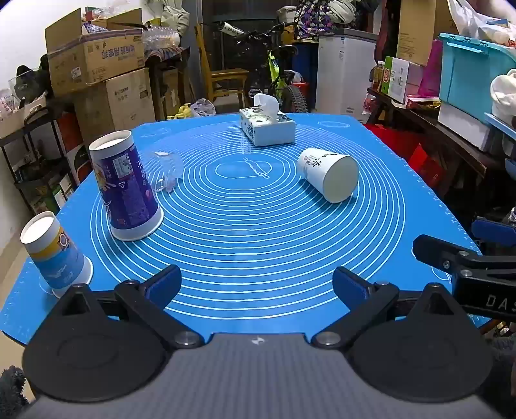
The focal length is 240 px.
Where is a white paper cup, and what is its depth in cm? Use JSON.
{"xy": [328, 174], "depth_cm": 28.9}
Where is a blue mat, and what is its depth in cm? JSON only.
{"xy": [258, 225], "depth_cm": 29.0}
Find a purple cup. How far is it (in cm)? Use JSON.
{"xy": [126, 190], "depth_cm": 23.8}
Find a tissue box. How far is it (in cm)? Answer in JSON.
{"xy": [267, 124], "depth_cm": 44.3}
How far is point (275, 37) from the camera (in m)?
1.27
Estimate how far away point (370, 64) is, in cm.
116.5
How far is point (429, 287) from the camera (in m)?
0.08
